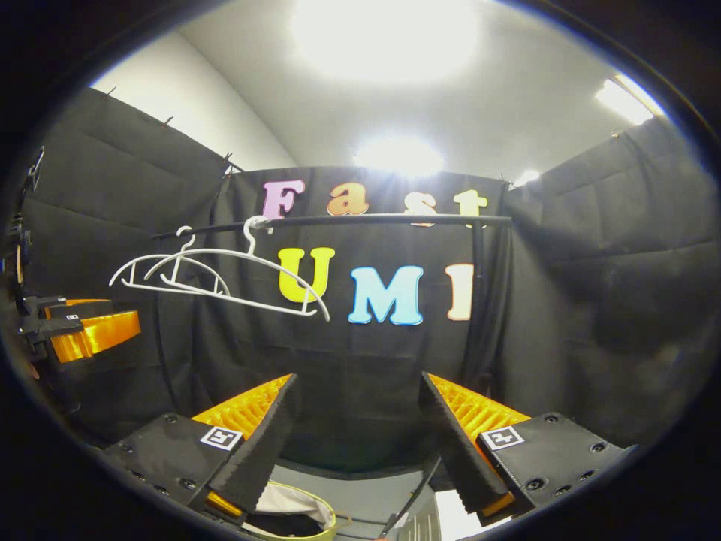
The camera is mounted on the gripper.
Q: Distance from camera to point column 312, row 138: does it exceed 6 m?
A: no
